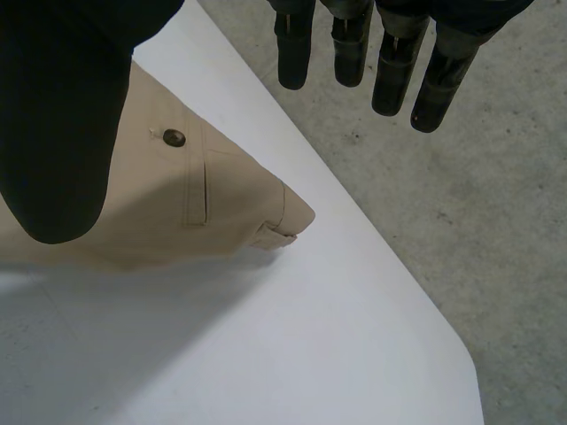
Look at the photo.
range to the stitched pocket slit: 23.3cm
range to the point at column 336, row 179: 65.3cm
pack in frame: no
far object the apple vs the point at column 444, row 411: not in frame
